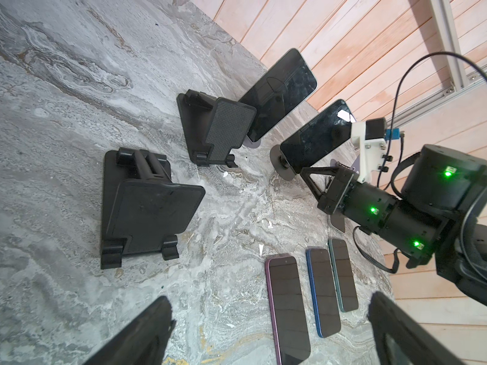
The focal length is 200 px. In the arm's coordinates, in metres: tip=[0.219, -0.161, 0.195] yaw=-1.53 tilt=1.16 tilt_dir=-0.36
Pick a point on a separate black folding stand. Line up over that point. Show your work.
Separate black folding stand: at (150, 207)
Where the gripper would land: (148, 315)
Offset right in the image: about -0.040 m
Offset up in the image: about 0.076 m
Image right, in the arm's axes = (cos(yaw), sin(yaw)) = (cos(-1.53), sin(-1.53)) = (0.041, -0.999)
Image up, in the arm's axes = (-sin(yaw), cos(yaw)) = (0.999, 0.041)
Move = offset right * image right + offset up * image up = -0.040 * (0.041, -0.999) + 0.076 * (0.999, 0.041) = (0.074, 0.043) m
Target = tip + move = (0.219, -0.161) + (0.074, 0.043) = (0.293, -0.118) m
Distance to move = sqrt(0.074^2 + 0.043^2) = 0.086 m
Lined up before the move (within 0.02 m)? 0.086 >= 0.02, so no
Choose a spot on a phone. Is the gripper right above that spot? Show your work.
Phone: at (284, 290)
Where the gripper would land: (148, 315)
Offset right in the image: about 0.197 m
Offset up in the image: about 0.033 m
Image right, in the arm's axes = (cos(yaw), sin(yaw)) = (cos(-1.53), sin(-1.53)) = (0.041, -0.999)
Image up, in the arm's axes = (-sin(yaw), cos(yaw)) = (0.999, 0.041)
Move = offset right * image right + offset up * image up = 0.197 * (0.041, -0.999) + 0.033 * (0.999, 0.041) = (0.041, -0.195) m
Target = tip + move = (0.219, -0.161) + (0.041, -0.195) = (0.260, -0.356) m
Distance to move = sqrt(0.041^2 + (-0.195)^2) = 0.199 m
Lined up (within 0.02 m)? 0.199 >= 0.02, so no
